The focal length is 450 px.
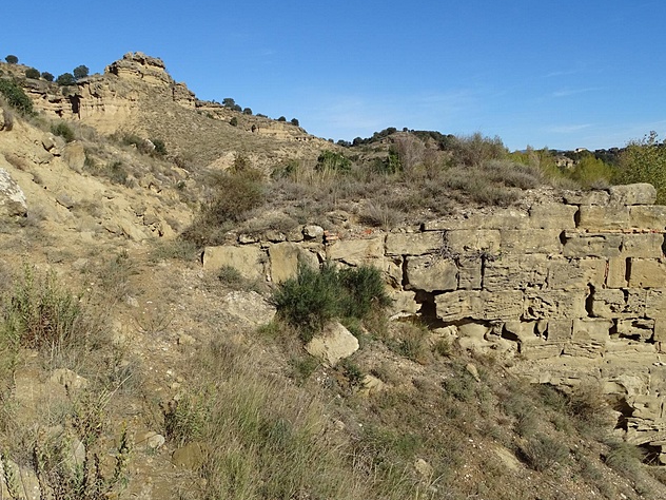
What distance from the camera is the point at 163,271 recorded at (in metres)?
6.24

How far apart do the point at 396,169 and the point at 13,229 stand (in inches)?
248

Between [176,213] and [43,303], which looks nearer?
[43,303]

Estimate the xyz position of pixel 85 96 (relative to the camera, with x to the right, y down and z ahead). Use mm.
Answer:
(-15735, -9715, 28962)

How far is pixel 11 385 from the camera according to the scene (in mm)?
2971

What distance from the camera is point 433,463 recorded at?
14.7 ft

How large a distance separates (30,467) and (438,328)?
19.5 ft

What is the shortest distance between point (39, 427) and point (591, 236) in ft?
24.4

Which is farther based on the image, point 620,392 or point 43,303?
point 620,392

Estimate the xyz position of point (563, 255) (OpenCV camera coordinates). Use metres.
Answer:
(3.60, 0.10, 7.20)

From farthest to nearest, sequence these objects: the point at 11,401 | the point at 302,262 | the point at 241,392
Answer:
the point at 302,262 → the point at 241,392 → the point at 11,401

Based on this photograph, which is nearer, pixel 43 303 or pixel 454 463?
pixel 43 303

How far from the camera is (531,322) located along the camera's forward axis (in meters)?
7.33

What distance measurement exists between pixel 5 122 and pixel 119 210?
2.61 metres

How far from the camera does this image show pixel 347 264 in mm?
7023

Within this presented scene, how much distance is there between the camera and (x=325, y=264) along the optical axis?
22.6 ft

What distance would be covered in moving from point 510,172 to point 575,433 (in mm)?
4195

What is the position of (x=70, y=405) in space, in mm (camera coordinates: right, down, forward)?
(-1701, 1006, 2830)

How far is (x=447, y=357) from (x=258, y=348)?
314cm

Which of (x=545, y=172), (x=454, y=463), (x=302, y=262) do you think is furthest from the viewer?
(x=545, y=172)

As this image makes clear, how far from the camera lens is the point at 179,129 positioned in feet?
97.7

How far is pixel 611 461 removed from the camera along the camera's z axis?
6000 mm

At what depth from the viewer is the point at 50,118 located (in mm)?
12907
